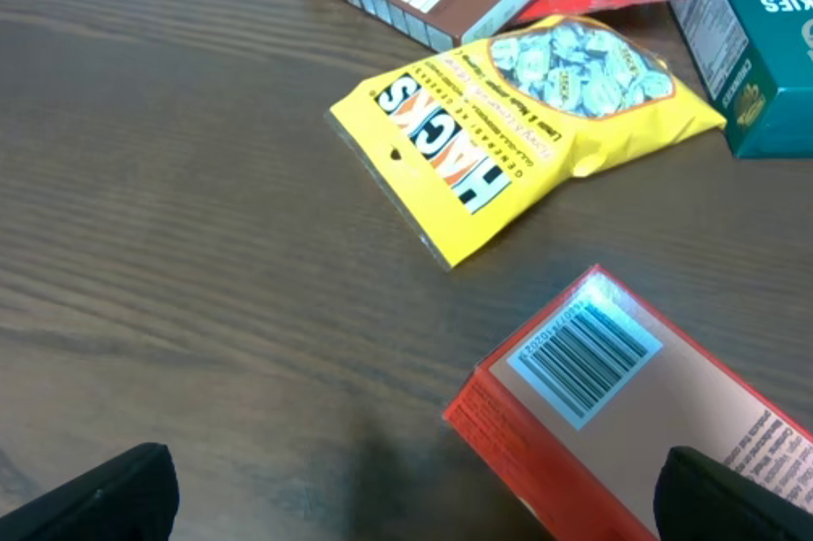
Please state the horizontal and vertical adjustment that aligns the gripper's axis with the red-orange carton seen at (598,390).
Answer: right by 5.6cm; down by 2.3cm
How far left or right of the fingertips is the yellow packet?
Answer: right by 6.1cm
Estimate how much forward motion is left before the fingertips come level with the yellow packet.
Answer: 18.4cm
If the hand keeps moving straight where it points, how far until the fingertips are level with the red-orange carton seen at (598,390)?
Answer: 5.5cm
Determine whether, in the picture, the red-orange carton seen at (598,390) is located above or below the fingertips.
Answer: above
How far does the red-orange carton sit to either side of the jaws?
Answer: right by 5.6cm
